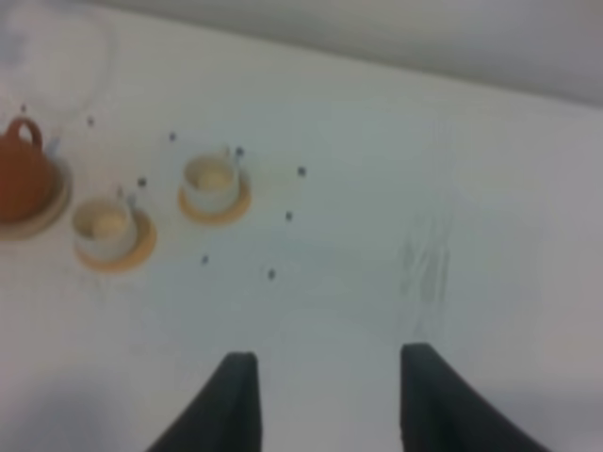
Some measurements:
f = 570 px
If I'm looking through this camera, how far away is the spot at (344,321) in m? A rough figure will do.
0.48
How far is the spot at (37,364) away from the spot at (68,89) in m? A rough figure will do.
0.31
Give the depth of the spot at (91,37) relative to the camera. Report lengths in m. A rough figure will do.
0.68
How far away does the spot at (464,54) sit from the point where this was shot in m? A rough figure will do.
0.73
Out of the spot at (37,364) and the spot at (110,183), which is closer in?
spot at (37,364)
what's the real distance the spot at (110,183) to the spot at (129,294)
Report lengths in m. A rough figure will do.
0.13
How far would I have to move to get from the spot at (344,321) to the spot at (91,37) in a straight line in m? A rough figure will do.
0.46
